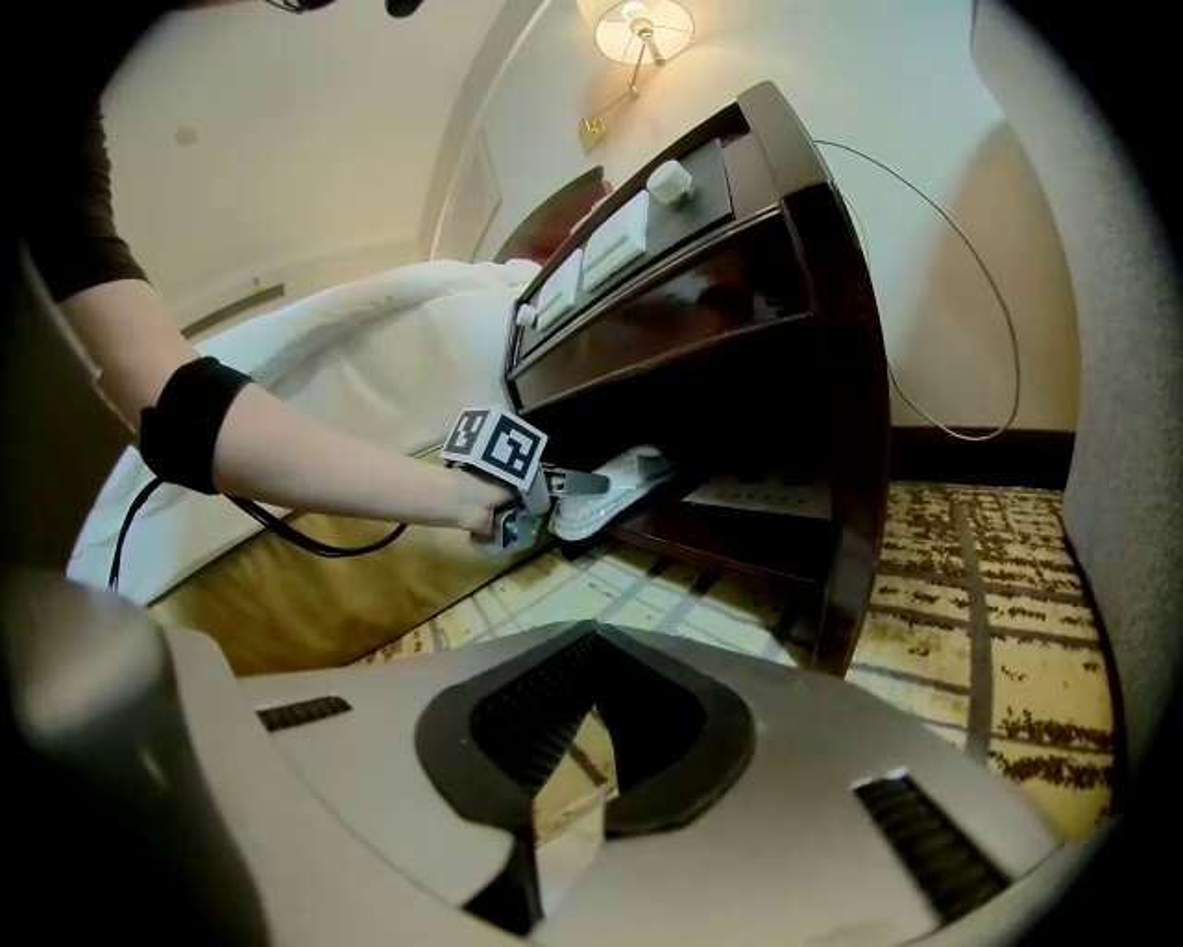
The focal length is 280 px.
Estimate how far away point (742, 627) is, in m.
0.28
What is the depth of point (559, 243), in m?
0.86
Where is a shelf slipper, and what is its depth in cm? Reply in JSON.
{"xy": [634, 472], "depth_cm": 40.3}
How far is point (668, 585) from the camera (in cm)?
39.2
